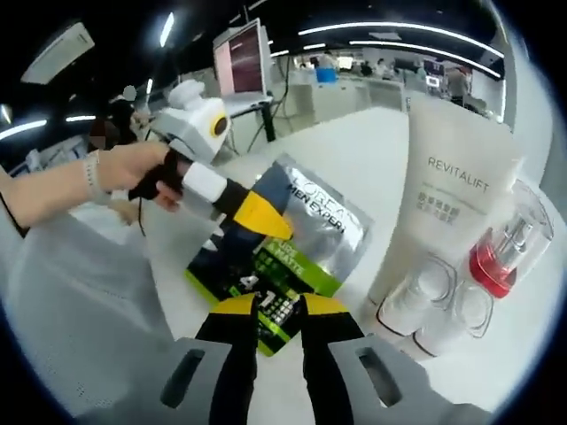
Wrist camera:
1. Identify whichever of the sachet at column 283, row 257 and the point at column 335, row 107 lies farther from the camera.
The point at column 335, row 107 is further.
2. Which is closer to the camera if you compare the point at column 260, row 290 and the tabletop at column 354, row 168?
The point at column 260, row 290 is closest.
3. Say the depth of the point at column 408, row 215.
Around 3.1 inches.
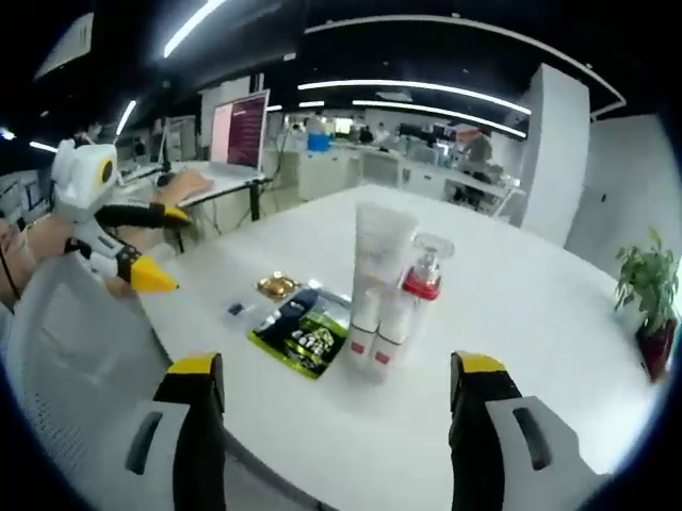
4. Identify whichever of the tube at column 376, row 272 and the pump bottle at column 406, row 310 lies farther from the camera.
The tube is further.
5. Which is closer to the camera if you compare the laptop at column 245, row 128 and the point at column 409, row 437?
The point at column 409, row 437 is closest.
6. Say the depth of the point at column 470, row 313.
Around 13.6 inches.
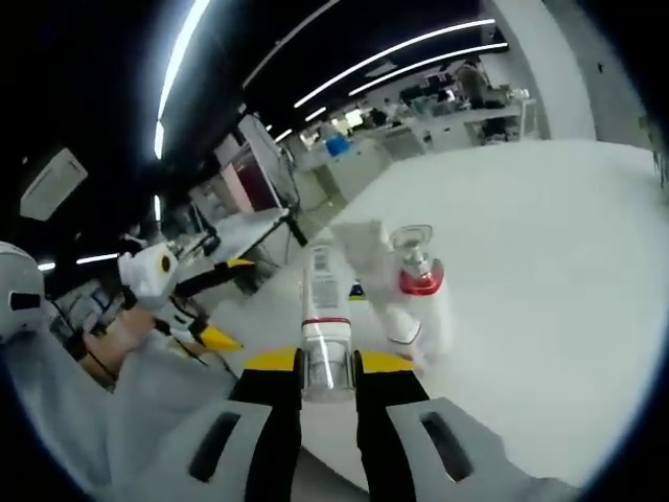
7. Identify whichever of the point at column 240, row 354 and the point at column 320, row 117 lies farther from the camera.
The point at column 320, row 117 is further.
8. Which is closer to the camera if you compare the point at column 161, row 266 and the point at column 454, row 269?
The point at column 161, row 266 is closest.
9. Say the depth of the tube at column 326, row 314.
Around 4.9 inches.
